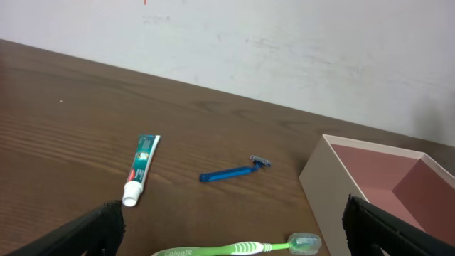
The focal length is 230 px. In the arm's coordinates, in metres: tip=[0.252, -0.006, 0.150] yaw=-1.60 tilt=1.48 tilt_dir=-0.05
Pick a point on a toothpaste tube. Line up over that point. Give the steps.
Toothpaste tube: at (133, 188)
Going straight down, the gripper lands: below the picture
Offset right in the picture ≈ -0.076 m
Offset up in the picture ≈ 0.128 m
Picture right, in the arm's axes = (cos(yaw), sin(yaw)) = (cos(-1.60), sin(-1.60)) = (-0.029, -1.000)
Picture up, in the arm's axes = (-sin(yaw), cos(yaw)) = (1.000, -0.029)
Move = offset right · picture right + offset up · picture up = -0.076 · (-0.029, -1.000) + 0.128 · (1.000, -0.029) = (0.130, 0.072) m
Target = tip + move = (0.252, -0.006) + (0.130, 0.072) = (0.382, 0.066) m
Distance to move = √(0.130² + 0.072²) = 0.149 m
Lined up before moving (within 0.02 m)? 0.149 ≥ 0.02, so no
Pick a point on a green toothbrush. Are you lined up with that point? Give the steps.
Green toothbrush: at (302, 244)
Going straight down, the gripper lands: below the picture
Offset right in the picture ≈ 0.128 m
Offset up in the picture ≈ 0.093 m
Picture right, in the arm's axes = (cos(yaw), sin(yaw)) = (cos(-1.60), sin(-1.60)) = (-0.029, -1.000)
Picture up, in the arm's axes = (-sin(yaw), cos(yaw)) = (1.000, -0.029)
Move = offset right · picture right + offset up · picture up = 0.128 · (-0.029, -1.000) + 0.093 · (1.000, -0.029) = (0.089, -0.131) m
Target = tip + move = (0.252, -0.006) + (0.089, -0.131) = (0.341, -0.137) m
Distance to move = √(0.089² + (-0.131)²) = 0.158 m
Lined up (within 0.02 m)? 0.158 ≥ 0.02, so no
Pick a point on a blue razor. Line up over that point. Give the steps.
Blue razor: at (209, 177)
Going straight down, the gripper lands: below the picture
Offset right in the picture ≈ 0.014 m
Offset up in the picture ≈ 0.181 m
Picture right, in the arm's axes = (cos(yaw), sin(yaw)) = (cos(-1.60), sin(-1.60)) = (-0.029, -1.000)
Picture up, in the arm's axes = (-sin(yaw), cos(yaw)) = (1.000, -0.029)
Move = offset right · picture right + offset up · picture up = 0.014 · (-0.029, -1.000) + 0.181 · (1.000, -0.029) = (0.181, -0.019) m
Target = tip + move = (0.252, -0.006) + (0.181, -0.019) = (0.433, -0.025) m
Distance to move = √(0.181² + (-0.019)²) = 0.182 m
Lined up before moving (within 0.02 m)? 0.182 ≥ 0.02, so no
